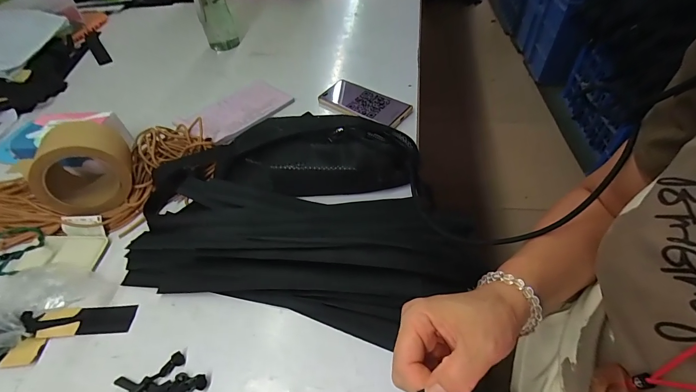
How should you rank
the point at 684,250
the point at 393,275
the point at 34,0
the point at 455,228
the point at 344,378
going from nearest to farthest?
the point at 684,250, the point at 344,378, the point at 393,275, the point at 455,228, the point at 34,0

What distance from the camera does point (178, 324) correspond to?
1.196ft

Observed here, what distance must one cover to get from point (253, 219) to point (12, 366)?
0.28 m

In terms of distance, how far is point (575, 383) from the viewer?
27.4 cm

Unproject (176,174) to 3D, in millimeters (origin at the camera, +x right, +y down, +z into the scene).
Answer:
(-245, -30, 474)

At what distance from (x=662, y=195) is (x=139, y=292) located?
1.613ft

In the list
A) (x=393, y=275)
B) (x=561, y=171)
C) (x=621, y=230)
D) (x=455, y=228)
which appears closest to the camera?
(x=621, y=230)

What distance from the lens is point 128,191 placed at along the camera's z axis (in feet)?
1.50

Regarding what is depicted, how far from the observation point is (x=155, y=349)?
13.71 inches

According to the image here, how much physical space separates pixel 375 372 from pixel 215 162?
14.41 inches

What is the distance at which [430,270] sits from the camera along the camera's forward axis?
1.240 feet

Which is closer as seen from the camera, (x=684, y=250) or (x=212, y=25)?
(x=684, y=250)

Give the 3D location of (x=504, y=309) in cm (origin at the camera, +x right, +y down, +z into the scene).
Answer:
(11.7, 8.5, 24.9)

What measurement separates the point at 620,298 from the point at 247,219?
0.38m

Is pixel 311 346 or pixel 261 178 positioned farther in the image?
pixel 261 178

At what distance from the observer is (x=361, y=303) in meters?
0.36

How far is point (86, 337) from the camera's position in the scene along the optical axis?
35.7 cm

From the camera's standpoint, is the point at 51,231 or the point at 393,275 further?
the point at 51,231

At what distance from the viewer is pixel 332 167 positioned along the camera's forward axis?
435mm

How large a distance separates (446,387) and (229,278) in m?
0.26

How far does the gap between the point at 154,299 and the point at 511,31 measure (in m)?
2.52

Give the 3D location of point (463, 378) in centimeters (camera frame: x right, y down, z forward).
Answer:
(7.4, 11.7, 21.3)

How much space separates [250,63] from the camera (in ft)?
2.64
